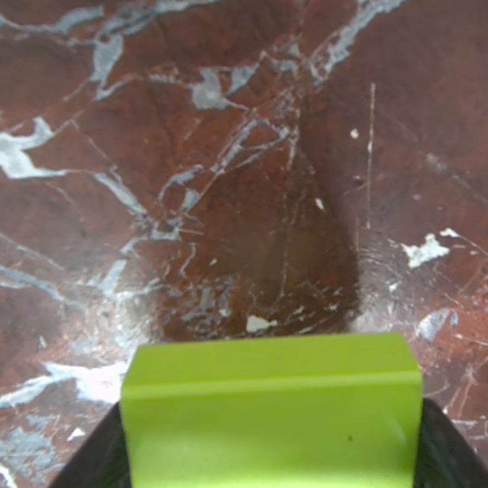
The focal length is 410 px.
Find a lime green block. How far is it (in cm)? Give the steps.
Position in the image: (261, 421)
Endpoints: (125, 431), (420, 410)
Apparent size = sqrt((420 - 125)^2 + (431 - 410)^2) = 296 px
Real size: about 5.9 cm
Distance from the camera = focal length * real size / apparent size = 410 * 5.9 / 296 = 8.2 cm
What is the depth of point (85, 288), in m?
0.106
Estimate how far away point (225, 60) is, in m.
0.093
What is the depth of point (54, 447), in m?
0.119
